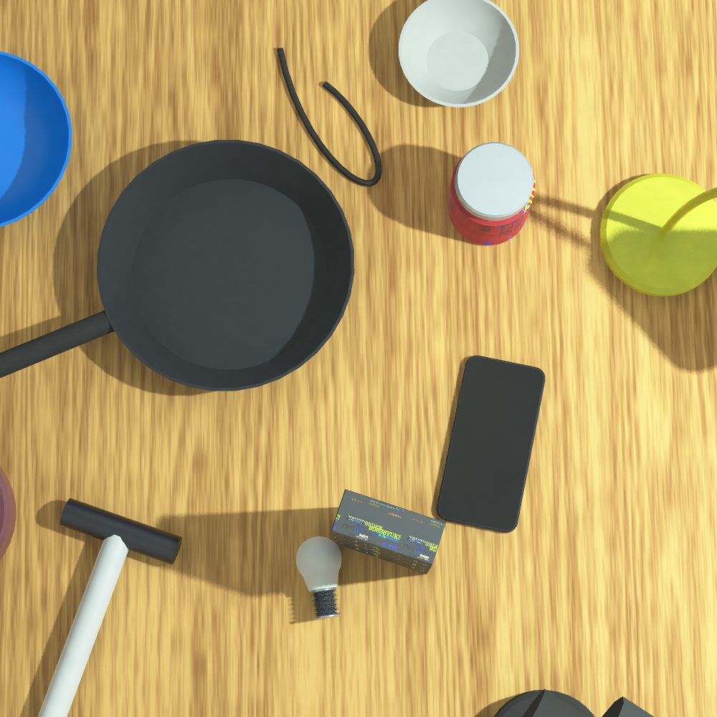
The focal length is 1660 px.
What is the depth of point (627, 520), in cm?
154.4
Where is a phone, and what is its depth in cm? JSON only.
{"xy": [491, 444], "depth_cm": 155.0}
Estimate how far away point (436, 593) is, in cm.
153.5
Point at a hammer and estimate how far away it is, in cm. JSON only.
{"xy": [99, 589], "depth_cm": 151.5}
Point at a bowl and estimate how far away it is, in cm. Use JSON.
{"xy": [458, 51], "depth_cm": 162.0}
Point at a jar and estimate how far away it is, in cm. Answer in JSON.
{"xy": [491, 193], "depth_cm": 149.6}
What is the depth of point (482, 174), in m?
1.499
